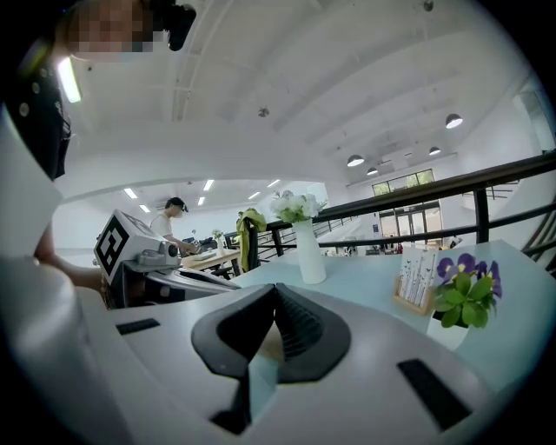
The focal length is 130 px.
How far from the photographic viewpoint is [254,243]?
43.90 inches

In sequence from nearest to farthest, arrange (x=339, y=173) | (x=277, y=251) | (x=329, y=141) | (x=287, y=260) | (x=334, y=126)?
(x=287, y=260) < (x=277, y=251) < (x=334, y=126) < (x=329, y=141) < (x=339, y=173)

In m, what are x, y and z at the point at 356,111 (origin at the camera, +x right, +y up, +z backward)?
(2.050, 2.864, -2.535)

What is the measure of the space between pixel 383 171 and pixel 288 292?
5.99 m

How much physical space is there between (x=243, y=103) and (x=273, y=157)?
4.888 ft

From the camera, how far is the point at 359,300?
28.9cm

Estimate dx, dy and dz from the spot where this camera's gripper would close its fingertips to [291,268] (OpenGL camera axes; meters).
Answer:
(0.074, -0.200, -0.550)

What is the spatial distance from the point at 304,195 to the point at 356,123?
4238 millimetres

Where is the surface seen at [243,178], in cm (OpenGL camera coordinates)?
(-79.8, 96.2, -286.3)

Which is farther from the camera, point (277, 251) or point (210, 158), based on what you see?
point (210, 158)

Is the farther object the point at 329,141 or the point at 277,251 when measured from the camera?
the point at 329,141

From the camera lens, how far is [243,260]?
3.884 ft

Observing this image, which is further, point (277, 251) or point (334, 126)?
point (334, 126)

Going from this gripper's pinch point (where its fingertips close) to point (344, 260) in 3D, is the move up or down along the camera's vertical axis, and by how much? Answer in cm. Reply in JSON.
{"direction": "down", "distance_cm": 13.6}

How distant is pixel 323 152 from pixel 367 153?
1603 millimetres

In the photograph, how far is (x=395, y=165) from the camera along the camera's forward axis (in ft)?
11.90

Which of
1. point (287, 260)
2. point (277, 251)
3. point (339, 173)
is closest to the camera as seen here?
point (287, 260)

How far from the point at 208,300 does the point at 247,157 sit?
3.22 m

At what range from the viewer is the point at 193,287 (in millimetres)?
103

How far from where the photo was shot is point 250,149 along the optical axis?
2.89m

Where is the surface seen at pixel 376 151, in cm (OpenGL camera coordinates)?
(340.2, 239.5, -360.3)

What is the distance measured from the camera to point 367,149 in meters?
3.66

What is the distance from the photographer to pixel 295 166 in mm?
3768

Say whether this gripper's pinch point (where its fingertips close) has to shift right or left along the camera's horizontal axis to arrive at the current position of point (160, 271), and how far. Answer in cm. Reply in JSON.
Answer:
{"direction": "left", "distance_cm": 12.8}

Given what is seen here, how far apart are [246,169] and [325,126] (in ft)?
8.80

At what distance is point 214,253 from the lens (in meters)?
1.76

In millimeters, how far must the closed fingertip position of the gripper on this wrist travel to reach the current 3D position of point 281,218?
358
